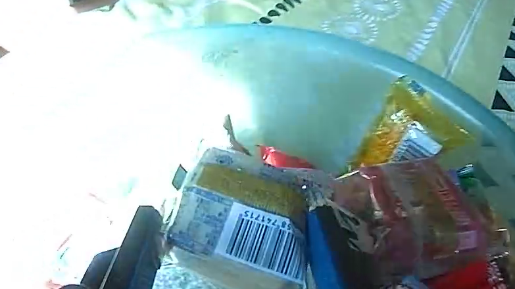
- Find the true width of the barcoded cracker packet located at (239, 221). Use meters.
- 0.037 meters
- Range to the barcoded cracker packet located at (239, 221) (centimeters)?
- 10.7 centimeters
